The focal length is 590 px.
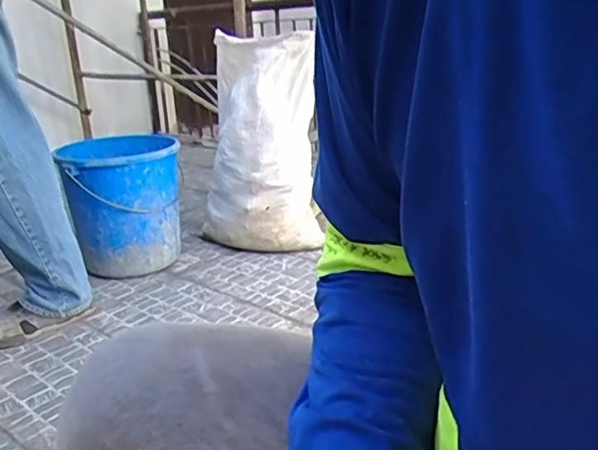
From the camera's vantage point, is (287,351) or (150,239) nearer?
(287,351)

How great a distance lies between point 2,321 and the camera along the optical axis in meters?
1.323

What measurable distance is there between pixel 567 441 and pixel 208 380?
21.3 centimetres

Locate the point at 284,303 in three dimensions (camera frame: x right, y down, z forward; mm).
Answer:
(-36, 198, 1469)

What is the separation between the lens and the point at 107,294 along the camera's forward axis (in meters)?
1.559

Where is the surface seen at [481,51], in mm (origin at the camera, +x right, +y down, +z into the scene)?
(57, -54, 185)

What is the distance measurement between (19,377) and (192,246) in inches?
29.85

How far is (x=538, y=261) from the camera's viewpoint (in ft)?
0.614

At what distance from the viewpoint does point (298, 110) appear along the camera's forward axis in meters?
1.644

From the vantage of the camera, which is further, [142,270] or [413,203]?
[142,270]

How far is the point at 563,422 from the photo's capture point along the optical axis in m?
0.209

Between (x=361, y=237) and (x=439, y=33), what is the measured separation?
187mm

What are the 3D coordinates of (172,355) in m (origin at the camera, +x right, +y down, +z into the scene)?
(-0.080, 0.082, 0.371)

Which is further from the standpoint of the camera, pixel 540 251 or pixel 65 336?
pixel 65 336

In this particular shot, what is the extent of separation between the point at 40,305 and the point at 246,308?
1.577ft

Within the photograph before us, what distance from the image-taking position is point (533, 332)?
203 millimetres

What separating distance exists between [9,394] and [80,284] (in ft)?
1.055

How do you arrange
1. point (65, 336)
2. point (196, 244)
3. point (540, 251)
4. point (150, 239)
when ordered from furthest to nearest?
point (196, 244)
point (150, 239)
point (65, 336)
point (540, 251)

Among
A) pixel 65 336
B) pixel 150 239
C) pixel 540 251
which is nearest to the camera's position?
pixel 540 251

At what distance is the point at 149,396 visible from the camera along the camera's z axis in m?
0.349

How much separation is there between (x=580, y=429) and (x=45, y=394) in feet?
3.722

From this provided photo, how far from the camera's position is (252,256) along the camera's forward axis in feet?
5.804

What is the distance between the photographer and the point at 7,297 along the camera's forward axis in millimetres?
1563
